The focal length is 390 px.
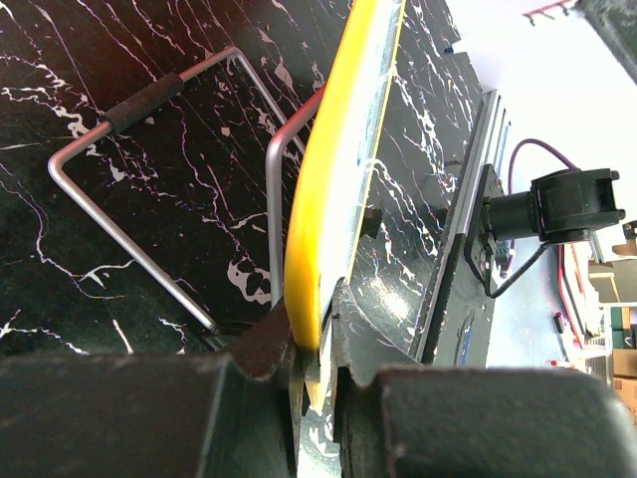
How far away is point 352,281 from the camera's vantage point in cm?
31.8

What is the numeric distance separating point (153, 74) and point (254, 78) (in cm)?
7.5

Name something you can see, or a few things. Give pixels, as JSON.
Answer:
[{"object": "wire stand", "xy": [136, 251]}]

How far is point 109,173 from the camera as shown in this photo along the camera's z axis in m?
0.19

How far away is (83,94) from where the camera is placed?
18.5cm

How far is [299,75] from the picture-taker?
304 mm

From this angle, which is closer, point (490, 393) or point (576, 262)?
point (490, 393)

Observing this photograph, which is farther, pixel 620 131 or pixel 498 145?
pixel 620 131

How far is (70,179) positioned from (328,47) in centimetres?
25.0

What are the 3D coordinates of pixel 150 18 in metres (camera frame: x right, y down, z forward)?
(-0.095, -0.126, 0.216)

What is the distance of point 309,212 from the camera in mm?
72

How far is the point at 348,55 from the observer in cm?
7.4

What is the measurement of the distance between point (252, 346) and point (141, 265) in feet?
0.42

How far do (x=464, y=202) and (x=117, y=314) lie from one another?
0.43 metres

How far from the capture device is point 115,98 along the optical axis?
7.71 inches

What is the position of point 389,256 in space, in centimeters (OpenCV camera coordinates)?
(6.6, 1.3, 36.6)

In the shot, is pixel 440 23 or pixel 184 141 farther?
pixel 440 23

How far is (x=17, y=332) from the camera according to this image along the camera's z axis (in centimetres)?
15.3
